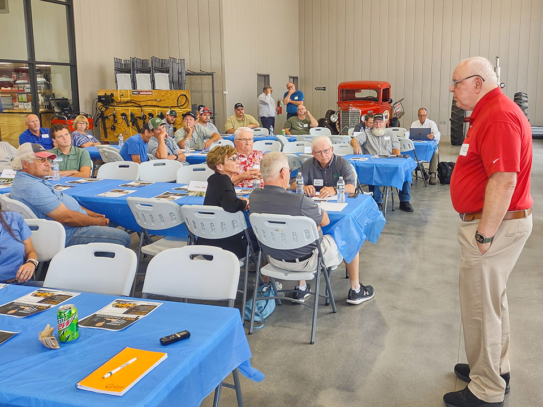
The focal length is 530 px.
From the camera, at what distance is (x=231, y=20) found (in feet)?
43.7

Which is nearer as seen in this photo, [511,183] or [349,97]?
[511,183]

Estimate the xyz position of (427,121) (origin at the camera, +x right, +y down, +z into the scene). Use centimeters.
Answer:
(289, -152, 978)

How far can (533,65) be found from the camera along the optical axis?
15977 mm

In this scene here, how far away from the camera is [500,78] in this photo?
640 inches

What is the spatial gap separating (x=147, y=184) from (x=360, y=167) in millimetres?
2524

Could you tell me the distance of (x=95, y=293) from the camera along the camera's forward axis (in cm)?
254

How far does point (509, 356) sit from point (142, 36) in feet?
42.1

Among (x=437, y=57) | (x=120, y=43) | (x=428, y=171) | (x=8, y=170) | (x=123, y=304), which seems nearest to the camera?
(x=123, y=304)

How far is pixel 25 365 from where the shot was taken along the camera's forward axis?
168 centimetres

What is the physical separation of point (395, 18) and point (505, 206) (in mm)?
15885

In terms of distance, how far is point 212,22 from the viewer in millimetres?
13031

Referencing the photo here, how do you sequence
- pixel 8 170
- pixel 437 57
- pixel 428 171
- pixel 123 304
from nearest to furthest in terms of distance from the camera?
pixel 123 304 < pixel 8 170 < pixel 428 171 < pixel 437 57

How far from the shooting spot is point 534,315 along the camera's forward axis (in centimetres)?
363

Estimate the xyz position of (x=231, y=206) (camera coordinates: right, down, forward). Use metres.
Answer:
(-0.27, 0.02, 3.59)

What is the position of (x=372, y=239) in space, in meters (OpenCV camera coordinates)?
(0.77, 0.28, 4.04)

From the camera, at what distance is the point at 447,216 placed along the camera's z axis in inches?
258

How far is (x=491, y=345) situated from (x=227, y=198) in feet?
6.28

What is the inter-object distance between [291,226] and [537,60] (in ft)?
51.0

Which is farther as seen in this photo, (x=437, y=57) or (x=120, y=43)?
(x=437, y=57)

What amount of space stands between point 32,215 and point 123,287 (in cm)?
175

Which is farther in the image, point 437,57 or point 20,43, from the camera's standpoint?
point 437,57

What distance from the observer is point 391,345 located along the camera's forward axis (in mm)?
3244
